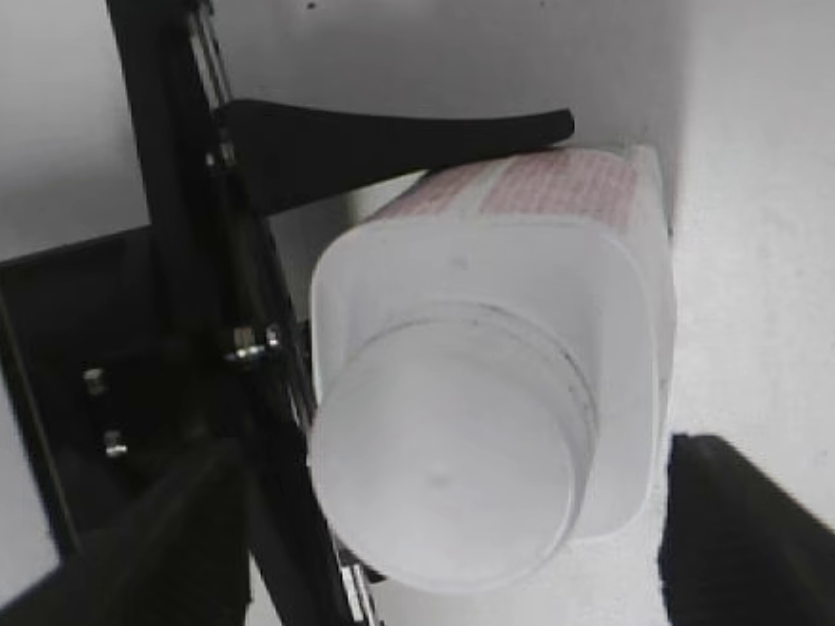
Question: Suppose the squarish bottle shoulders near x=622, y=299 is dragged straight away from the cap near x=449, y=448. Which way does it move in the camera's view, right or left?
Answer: right

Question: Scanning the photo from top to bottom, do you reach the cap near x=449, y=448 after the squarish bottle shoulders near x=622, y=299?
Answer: yes

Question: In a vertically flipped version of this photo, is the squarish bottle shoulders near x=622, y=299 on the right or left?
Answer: right

